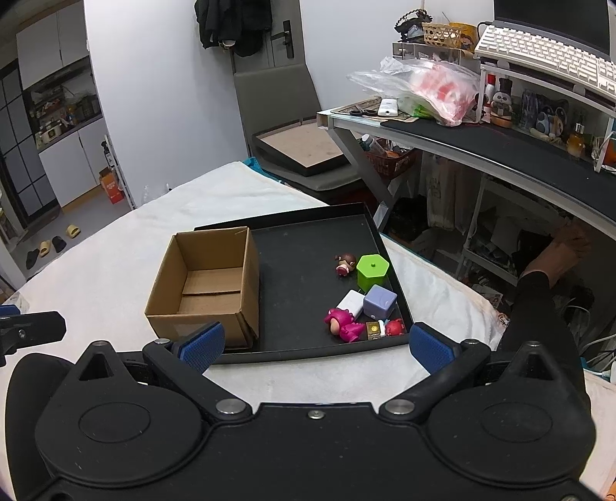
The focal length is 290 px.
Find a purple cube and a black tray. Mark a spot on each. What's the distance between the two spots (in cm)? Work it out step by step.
Purple cube: pixel (379, 301), depth ~ 42.7 cm
Black tray: pixel (298, 244), depth ~ 59.9 cm
Gap in the image plane ~ 16.2 cm
Depth gap = 59.9 - 42.7 = 17.2 cm
Total distance = sqrt(gap in the image plane**2 + depth gap**2) = sqrt(16.2**2 + 17.2**2) = 23.6 cm
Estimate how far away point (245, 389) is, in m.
0.372
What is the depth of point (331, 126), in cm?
61.9
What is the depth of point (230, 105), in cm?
169.1
